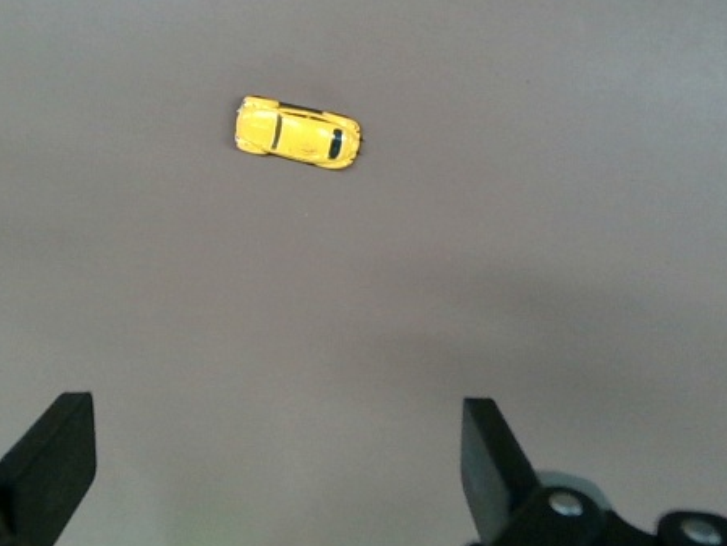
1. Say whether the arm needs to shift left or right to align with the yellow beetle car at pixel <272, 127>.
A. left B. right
A. left
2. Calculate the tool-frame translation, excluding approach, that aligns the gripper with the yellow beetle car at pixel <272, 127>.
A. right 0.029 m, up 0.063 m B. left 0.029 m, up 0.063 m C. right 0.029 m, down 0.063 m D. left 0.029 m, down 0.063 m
B. left 0.029 m, up 0.063 m
